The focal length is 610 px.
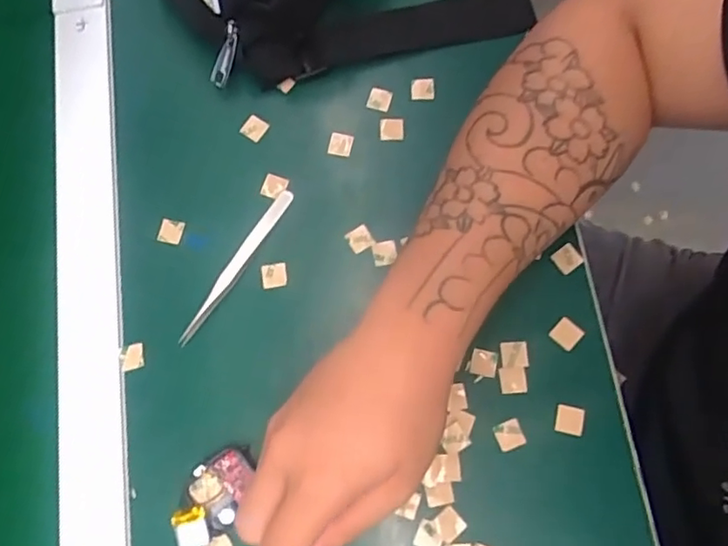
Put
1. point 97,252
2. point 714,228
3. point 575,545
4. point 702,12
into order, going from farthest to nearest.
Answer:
1. point 714,228
2. point 97,252
3. point 575,545
4. point 702,12

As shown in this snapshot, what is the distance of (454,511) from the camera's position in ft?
1.145

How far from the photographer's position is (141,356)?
38.3cm

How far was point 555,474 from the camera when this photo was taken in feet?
1.155

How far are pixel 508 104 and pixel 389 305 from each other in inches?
5.22

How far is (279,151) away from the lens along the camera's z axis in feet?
1.356

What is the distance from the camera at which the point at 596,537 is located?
34.2cm

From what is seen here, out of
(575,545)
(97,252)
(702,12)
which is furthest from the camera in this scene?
(97,252)

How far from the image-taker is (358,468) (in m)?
0.278

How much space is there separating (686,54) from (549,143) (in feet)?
0.282

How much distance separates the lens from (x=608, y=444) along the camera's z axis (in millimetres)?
355

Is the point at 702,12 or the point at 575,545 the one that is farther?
the point at 575,545

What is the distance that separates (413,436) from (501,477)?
94 mm

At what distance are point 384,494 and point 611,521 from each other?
147 mm

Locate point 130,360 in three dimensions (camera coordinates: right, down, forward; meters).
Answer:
(-0.147, 0.055, 0.382)

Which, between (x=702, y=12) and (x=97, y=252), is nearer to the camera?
(x=702, y=12)

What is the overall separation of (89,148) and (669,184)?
1021 mm

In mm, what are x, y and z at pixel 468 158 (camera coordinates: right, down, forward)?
(59, -64, 337)

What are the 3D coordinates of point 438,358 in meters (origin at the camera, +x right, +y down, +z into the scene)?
(0.037, 0.043, 0.303)

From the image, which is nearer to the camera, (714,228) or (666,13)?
(666,13)

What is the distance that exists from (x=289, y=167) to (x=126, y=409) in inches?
7.31

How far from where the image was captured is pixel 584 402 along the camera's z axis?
36.1cm

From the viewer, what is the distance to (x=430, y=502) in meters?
0.350
